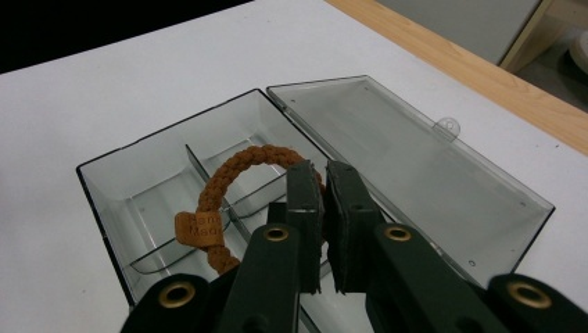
Operator: please estimate depth for point column 365, row 255
Robot: 2.9 in
Operator: please estimate depth for point column 375, row 86
Robot: 11.2 in
Operator: please estimate depth for point column 355, row 149
Robot: 9.3 in
Operator: please estimate depth for point column 190, row 193
Robot: 8.2 in
Operator: please estimate depth for point column 377, row 244
Robot: 2.6 in
Operator: please estimate depth for point column 273, row 142
Robot: 9.0 in
Operator: Point column 132, row 185 closer than 10 in to the lens?
Robot: Yes
Operator: Any idea how far point column 355, row 149 is from point column 377, row 244?
Robot: 6.9 in
